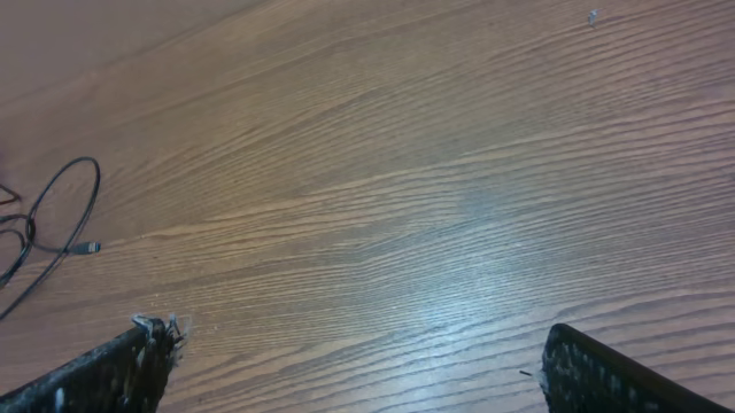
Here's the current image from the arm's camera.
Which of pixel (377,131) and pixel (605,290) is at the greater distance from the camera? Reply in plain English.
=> It would be pixel (377,131).
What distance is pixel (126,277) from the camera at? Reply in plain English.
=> It's roughly 18.2 inches from the lens.
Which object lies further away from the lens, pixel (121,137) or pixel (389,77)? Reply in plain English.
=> That would be pixel (121,137).
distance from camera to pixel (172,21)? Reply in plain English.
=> About 24.6 inches.
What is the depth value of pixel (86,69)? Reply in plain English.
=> Pixel (86,69) sits about 27.1 inches away.
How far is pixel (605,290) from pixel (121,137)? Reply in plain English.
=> That's roughly 26.3 inches.
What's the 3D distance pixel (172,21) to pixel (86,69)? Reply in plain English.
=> That's roughly 8.3 inches.
